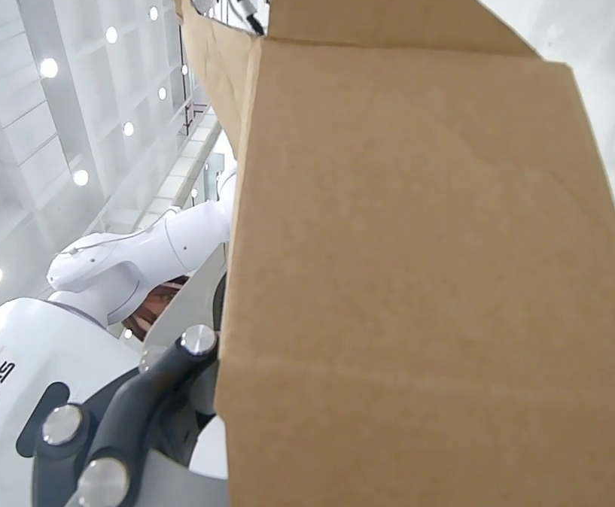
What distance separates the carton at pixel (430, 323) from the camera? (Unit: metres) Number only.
0.060
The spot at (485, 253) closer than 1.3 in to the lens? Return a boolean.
false
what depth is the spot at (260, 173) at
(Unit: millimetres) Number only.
70
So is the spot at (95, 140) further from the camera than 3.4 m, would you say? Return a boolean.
true
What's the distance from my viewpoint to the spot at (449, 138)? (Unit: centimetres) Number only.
7.6
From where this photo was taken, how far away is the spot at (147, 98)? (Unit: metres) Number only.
5.354
